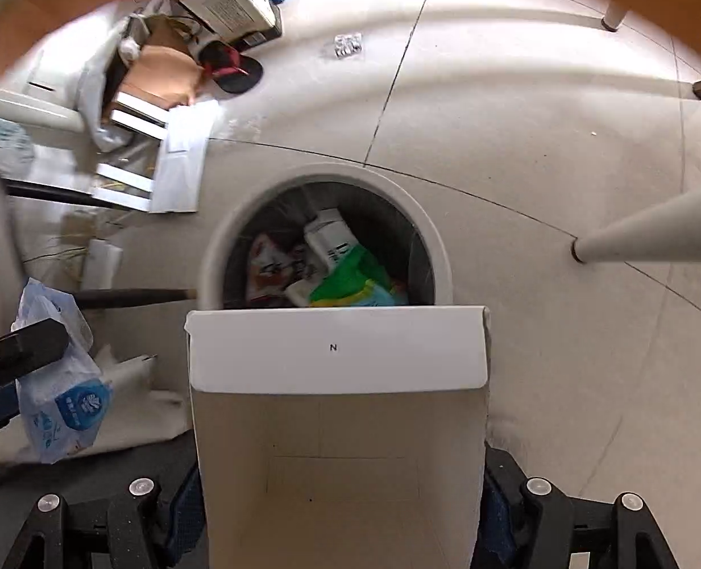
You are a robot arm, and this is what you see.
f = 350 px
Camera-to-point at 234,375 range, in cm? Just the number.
7.3
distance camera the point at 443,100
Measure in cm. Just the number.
55.2
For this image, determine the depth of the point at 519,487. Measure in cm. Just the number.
7.2
